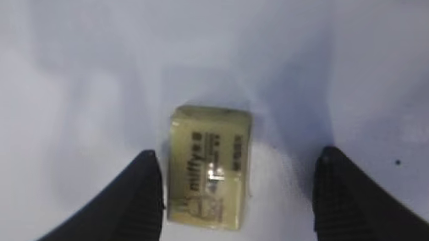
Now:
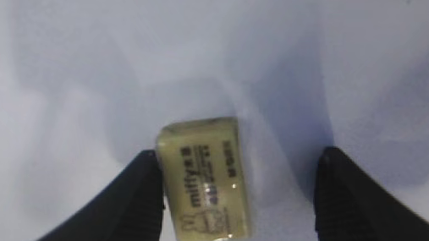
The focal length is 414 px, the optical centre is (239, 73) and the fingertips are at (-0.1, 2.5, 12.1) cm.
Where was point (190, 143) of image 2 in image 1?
[203, 129]
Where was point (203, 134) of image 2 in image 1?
[217, 124]
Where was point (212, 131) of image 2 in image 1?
[227, 123]
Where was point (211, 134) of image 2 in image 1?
[225, 126]
